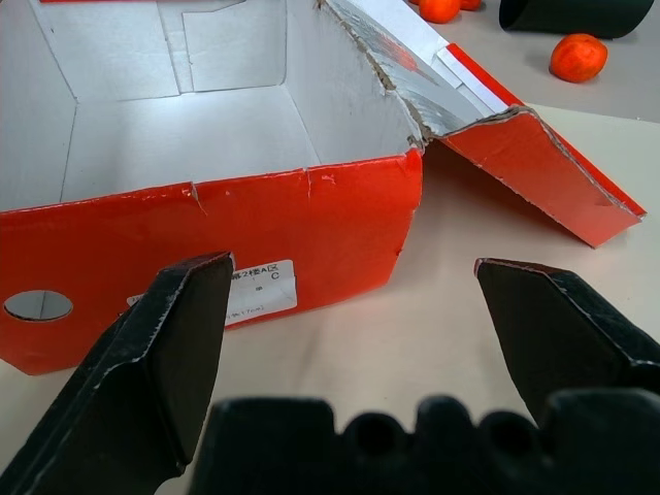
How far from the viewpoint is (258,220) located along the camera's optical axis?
0.12 metres

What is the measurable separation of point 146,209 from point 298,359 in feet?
0.25

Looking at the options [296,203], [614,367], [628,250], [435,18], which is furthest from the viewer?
[435,18]

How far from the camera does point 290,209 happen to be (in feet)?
0.41

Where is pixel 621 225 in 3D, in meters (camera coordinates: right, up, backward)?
(0.143, 0.010, -0.194)

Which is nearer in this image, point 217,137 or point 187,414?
point 187,414

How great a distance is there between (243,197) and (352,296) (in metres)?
0.08

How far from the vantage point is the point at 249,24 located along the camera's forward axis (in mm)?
267

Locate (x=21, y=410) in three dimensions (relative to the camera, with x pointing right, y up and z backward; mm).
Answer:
(-100, -54, -132)

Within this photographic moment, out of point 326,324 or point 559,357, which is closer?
point 559,357

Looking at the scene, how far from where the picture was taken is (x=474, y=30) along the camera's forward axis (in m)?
0.40

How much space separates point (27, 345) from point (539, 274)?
0.15 meters

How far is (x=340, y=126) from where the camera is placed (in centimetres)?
19.2

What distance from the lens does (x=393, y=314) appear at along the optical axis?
16.4cm

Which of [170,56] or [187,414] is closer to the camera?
[187,414]

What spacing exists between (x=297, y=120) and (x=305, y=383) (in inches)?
7.39

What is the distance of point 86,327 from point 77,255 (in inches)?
1.50

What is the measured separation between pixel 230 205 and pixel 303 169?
2.3cm

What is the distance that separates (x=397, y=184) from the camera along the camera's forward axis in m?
0.14

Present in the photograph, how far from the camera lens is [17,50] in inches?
8.42

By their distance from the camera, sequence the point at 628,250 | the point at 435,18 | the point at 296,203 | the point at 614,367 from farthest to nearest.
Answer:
the point at 435,18 → the point at 628,250 → the point at 296,203 → the point at 614,367

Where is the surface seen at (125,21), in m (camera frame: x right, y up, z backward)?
(-0.123, 0.139, -0.247)

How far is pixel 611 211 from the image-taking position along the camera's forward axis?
18.5cm
